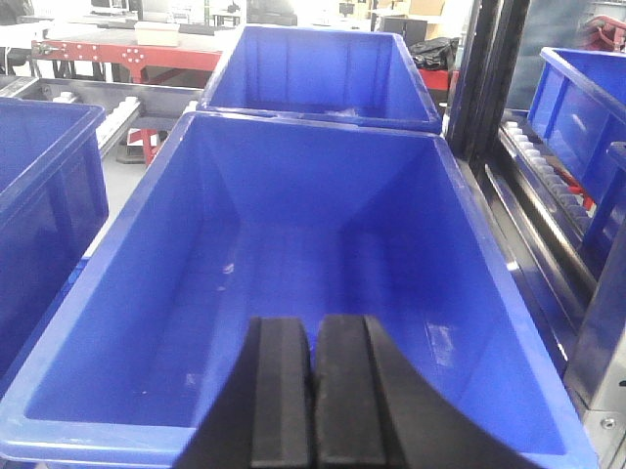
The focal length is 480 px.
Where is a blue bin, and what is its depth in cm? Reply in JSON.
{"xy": [348, 77], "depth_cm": 107.3}
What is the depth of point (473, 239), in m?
0.472
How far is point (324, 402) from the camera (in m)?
0.084
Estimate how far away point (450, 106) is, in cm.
97.6
